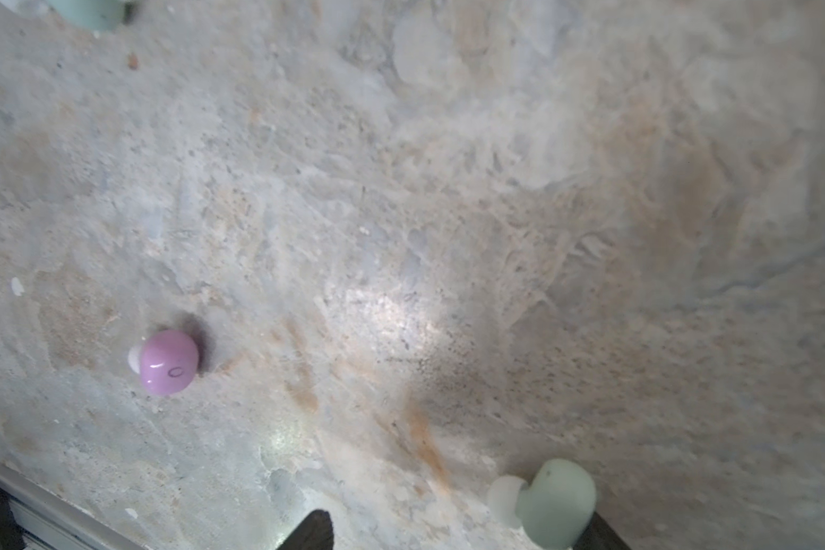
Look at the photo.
Question: To push the mint green earbud at (556, 506) off the nearer of the photo's left and right edges, which side of it do I poke, left or right?
1. right
2. left
Answer: 2

Question: Relative to the gripper in the camera image, which side does the lilac earbud at (169, 361) leave unoccupied, left or right?
1. right
2. left
Answer: 1

Question: Knock the mint green earbud at (556, 506) into the lilac earbud at (169, 361): which way does the lilac earbud at (169, 361) go on camera, right or left?
1. right
2. left
Answer: 2

